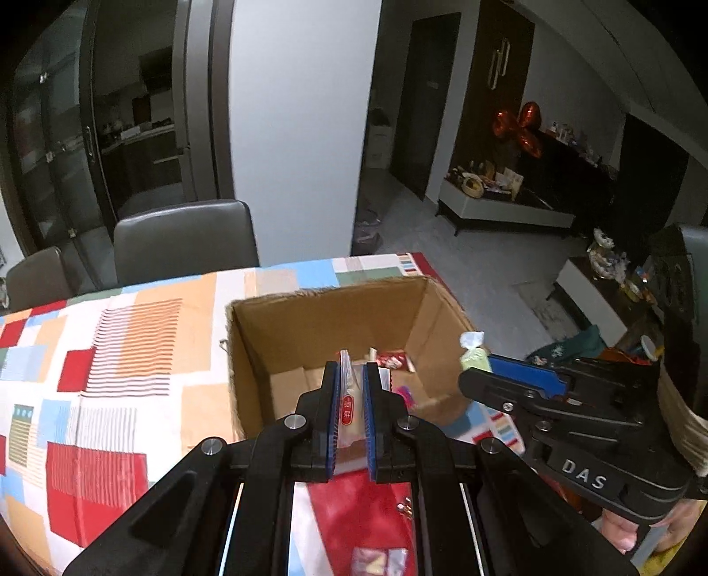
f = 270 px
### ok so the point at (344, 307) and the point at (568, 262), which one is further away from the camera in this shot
point at (568, 262)

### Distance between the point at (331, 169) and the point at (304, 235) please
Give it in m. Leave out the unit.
0.4

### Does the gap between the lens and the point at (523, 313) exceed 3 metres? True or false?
False.

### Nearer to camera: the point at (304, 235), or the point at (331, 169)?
point at (331, 169)

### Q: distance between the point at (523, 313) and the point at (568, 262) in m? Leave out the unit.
0.5

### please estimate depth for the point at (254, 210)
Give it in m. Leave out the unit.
1.2

